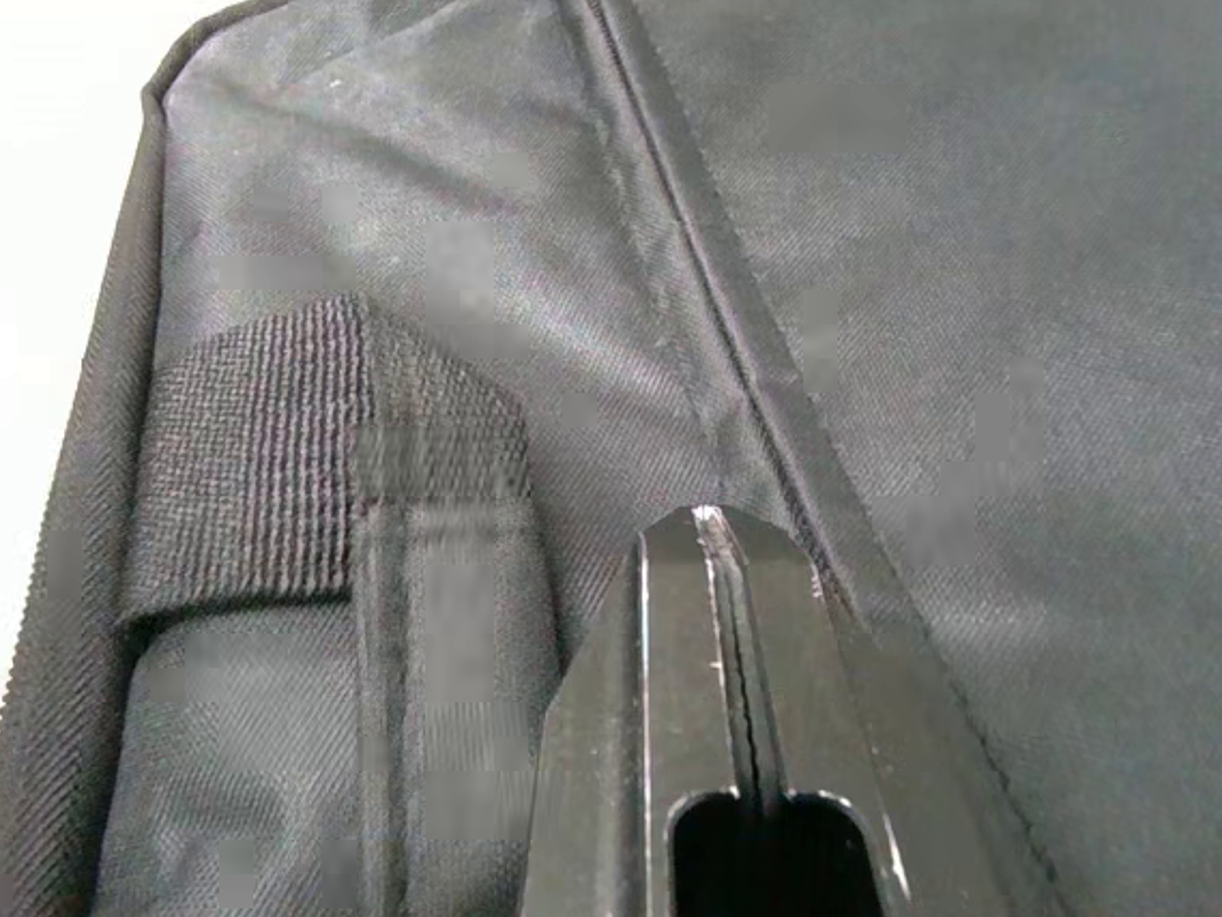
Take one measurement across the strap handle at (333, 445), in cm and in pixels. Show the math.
Real size ~ 5.1 cm
Edge pixels: (139, 472), (520, 421)
Size in the image = sqrt((520 - 139)**2 + (472 - 421)**2) = 384 px
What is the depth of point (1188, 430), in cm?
9.8
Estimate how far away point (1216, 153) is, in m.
0.117
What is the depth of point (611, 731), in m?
0.063
